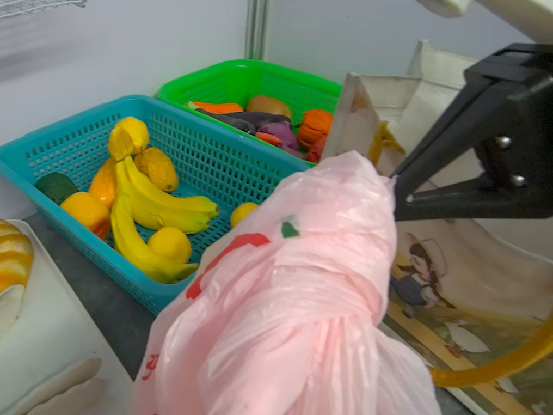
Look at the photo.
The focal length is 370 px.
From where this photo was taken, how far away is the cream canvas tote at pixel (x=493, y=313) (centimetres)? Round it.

34

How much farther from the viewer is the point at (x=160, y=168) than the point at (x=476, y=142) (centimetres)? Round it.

33

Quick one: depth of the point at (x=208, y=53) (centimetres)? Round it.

73

